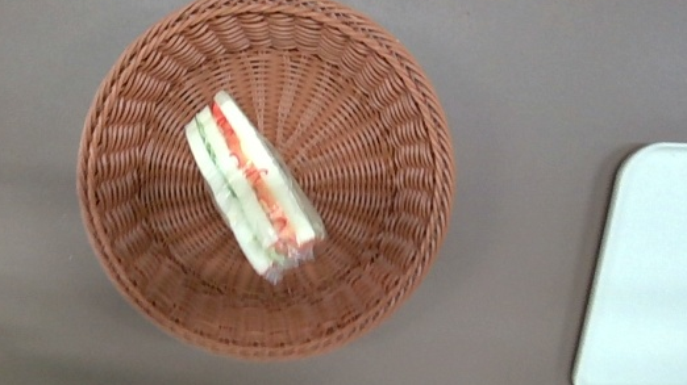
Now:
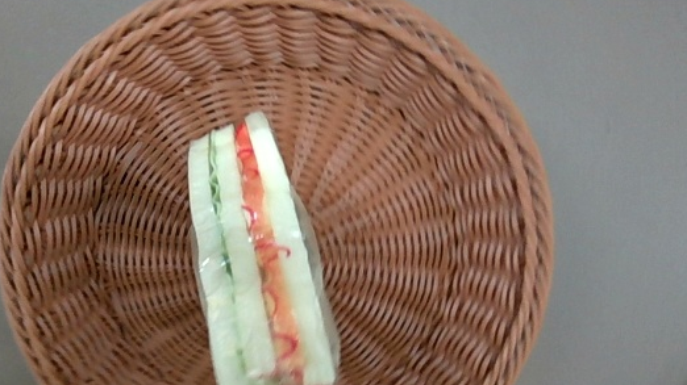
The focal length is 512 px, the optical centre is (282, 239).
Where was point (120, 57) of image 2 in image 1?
[122, 87]
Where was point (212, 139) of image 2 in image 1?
[198, 120]
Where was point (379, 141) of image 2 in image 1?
[309, 82]
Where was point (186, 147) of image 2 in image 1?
[183, 131]
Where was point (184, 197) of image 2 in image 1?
[193, 165]
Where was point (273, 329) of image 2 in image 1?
[269, 217]
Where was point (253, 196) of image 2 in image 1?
[234, 145]
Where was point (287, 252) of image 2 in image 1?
[265, 171]
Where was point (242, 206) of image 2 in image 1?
[230, 154]
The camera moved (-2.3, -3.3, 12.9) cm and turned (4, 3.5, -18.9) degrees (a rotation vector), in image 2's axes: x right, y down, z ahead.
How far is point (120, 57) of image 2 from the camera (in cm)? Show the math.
Same point in image 1: (122, 87)
Lens distortion: small
Corrected for the turn = (122, 87) rotated by (-4, -3.5, 18.9) degrees = (144, 74)
Disparity in x = 144 - 120 = 24 px
Pixels from centre = 144 - 282 = -138 px
Depth = (focal length * move right - pixels from centre * move ahead) / disparity = (512 * (-2.3) - (-138) * 12.9) / 24 = (-1177.6 - (-1780.2)) / 24 = 602.6 / 24 = 25.1 cm
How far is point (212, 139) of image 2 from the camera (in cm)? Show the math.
Same point in image 1: (198, 120)
Lens distortion: small
Corrected for the turn = (198, 120) rotated by (-4, -3.5, 18.9) degrees = (205, 130)
Disparity in y = 130 - 139 = -9 px, too small to triangulate
Estimated depth: about 26.5 cm
